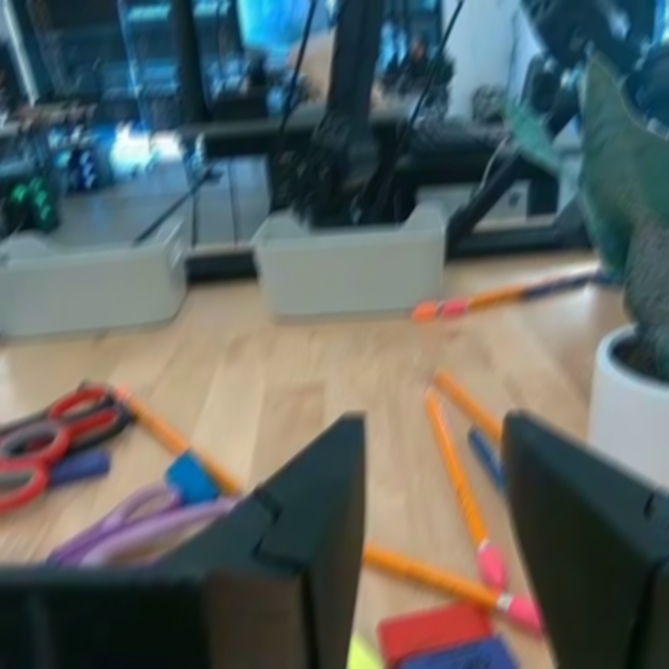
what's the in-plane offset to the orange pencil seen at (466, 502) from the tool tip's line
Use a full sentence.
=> The planar move that aligns the end effector with the orange pencil seen at (466, 502) is 4 cm to the right and 14 cm down.
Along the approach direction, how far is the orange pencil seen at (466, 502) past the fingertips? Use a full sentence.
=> The along-axis distance from the fingertips to the orange pencil seen at (466, 502) works out to 19 cm.
